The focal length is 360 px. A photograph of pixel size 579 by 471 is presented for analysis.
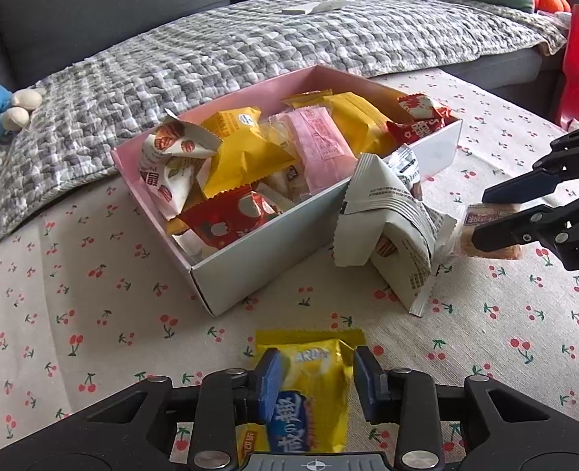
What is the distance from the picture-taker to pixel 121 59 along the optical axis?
1.783 feet

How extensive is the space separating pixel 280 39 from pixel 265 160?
0.826 feet

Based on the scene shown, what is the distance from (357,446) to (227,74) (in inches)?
15.61

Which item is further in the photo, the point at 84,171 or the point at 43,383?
the point at 84,171

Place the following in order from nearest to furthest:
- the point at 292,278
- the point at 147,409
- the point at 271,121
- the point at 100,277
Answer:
the point at 147,409 → the point at 292,278 → the point at 100,277 → the point at 271,121

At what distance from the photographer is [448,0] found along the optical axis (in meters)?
0.833

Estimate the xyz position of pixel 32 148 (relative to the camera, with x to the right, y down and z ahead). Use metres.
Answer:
(-0.316, -0.114, 0.344)

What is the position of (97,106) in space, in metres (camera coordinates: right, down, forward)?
(-0.232, -0.159, 0.365)

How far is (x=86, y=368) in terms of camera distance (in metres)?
0.200

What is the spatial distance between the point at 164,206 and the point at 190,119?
116 millimetres

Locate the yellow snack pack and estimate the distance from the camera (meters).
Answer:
[304, 398], 0.125 meters

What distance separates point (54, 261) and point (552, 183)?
0.397m

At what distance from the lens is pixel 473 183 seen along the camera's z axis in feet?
0.922

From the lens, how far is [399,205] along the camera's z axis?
185 mm

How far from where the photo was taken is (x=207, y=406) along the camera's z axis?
3.06 inches

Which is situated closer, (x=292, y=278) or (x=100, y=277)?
(x=292, y=278)

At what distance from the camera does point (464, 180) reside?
28.4 cm

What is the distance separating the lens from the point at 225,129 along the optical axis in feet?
0.918
